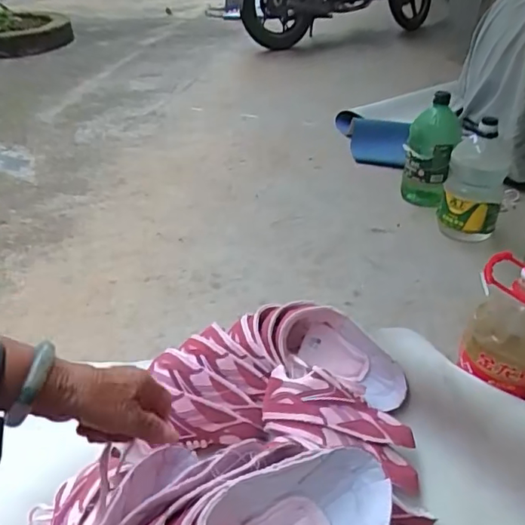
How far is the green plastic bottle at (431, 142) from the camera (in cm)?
170.7
